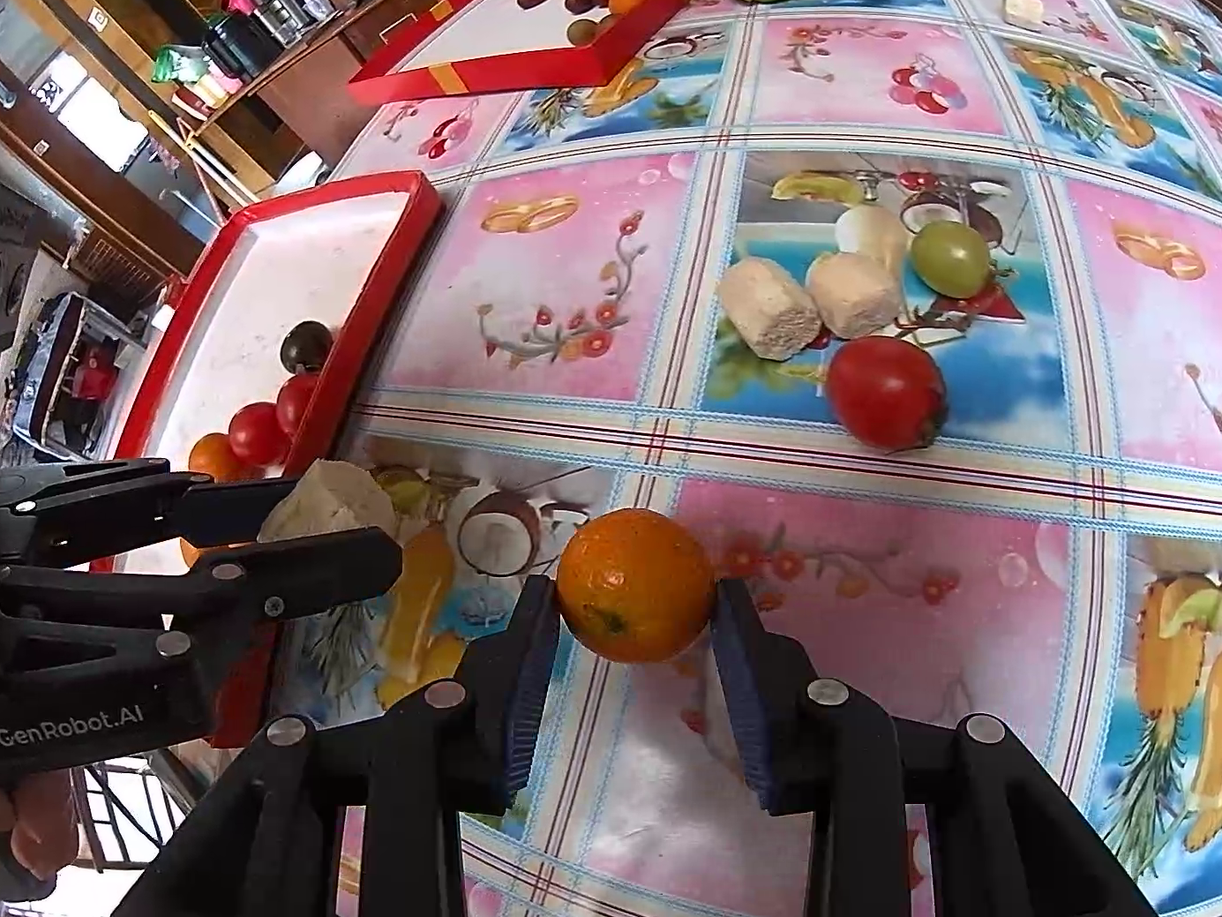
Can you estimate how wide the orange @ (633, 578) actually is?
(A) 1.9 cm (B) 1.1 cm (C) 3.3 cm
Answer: C
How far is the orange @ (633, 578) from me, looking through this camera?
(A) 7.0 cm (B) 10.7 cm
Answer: B
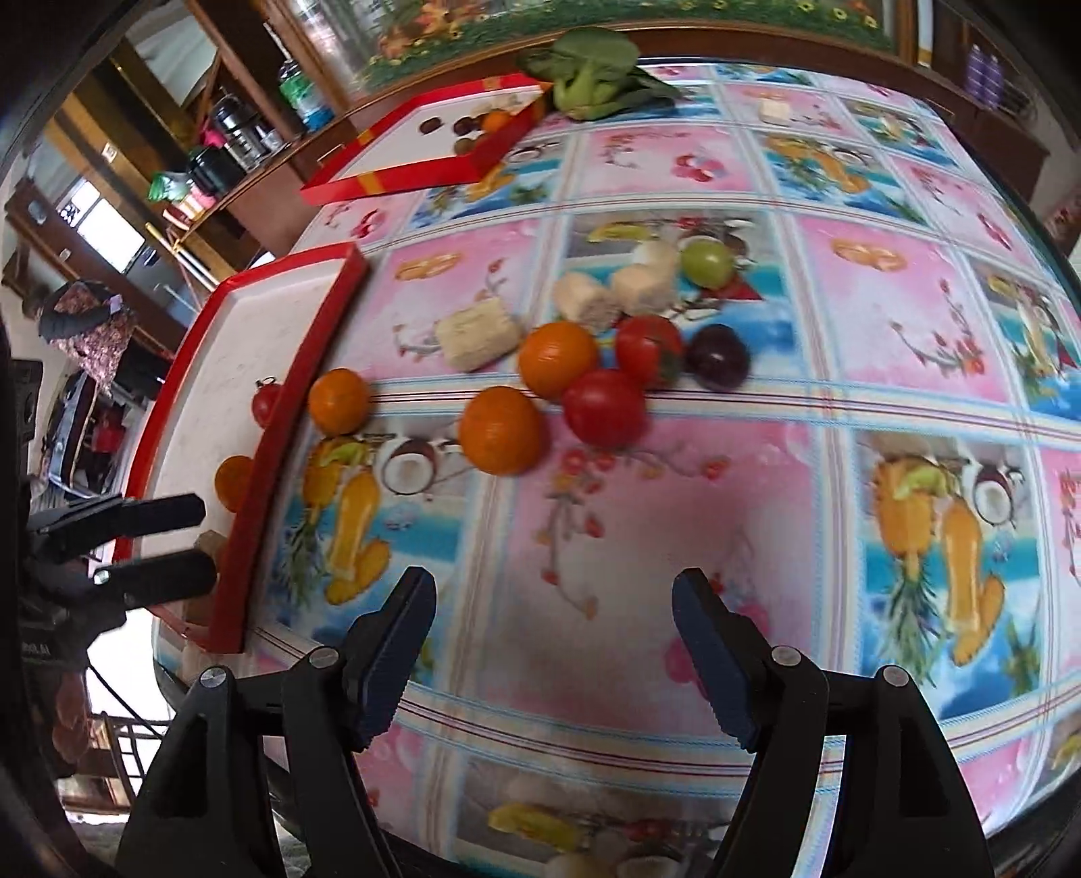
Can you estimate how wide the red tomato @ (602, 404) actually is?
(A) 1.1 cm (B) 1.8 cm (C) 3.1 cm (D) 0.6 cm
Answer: C
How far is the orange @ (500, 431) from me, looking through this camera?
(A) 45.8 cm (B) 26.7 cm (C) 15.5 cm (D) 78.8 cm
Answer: C
